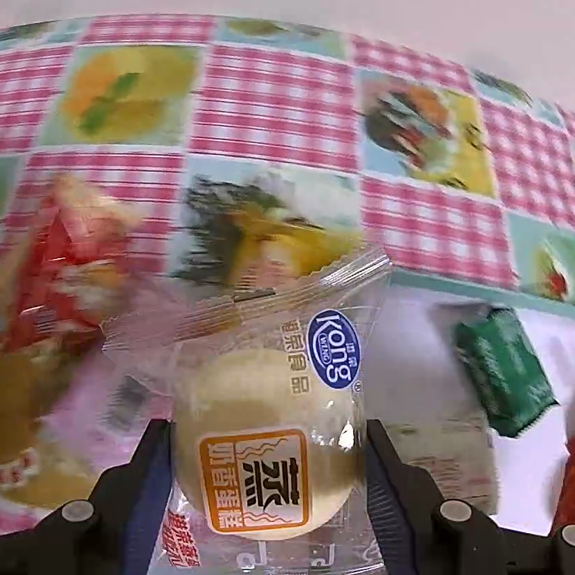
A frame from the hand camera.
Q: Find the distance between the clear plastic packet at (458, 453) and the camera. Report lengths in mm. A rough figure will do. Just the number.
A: 215
